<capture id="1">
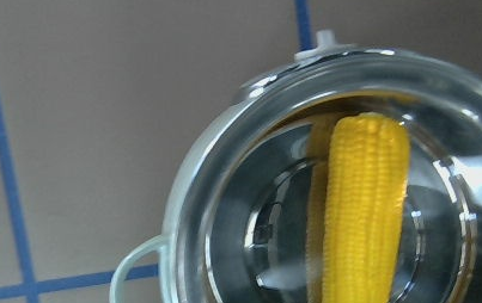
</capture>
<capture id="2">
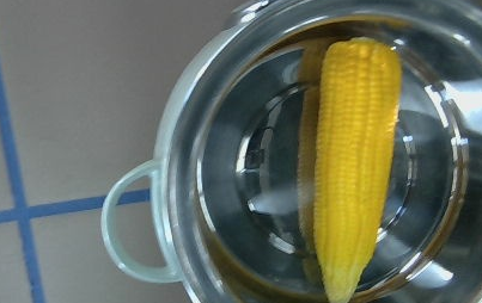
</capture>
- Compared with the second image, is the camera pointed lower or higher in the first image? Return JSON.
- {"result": "higher"}
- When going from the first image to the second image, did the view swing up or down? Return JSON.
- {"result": "down"}
